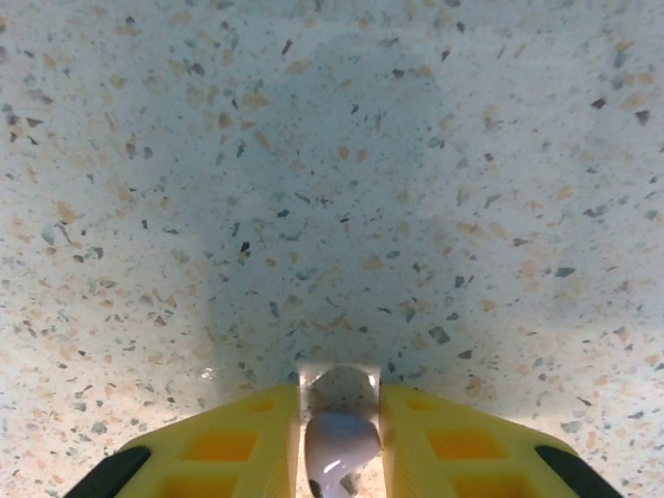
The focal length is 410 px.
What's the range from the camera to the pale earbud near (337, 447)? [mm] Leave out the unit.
85
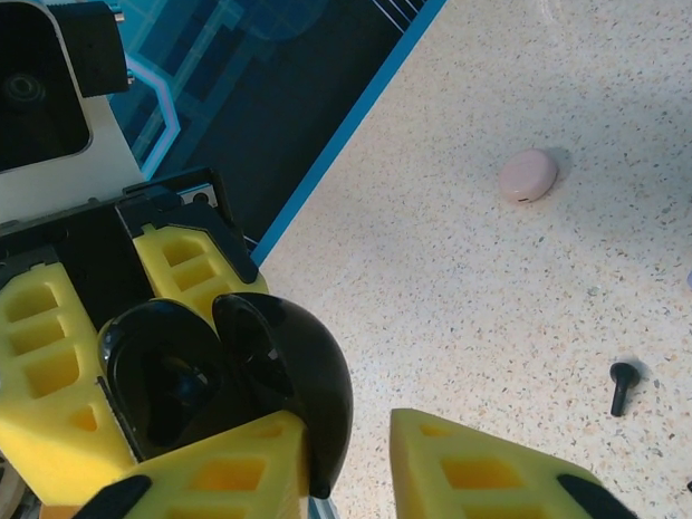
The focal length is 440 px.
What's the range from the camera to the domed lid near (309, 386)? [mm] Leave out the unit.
78
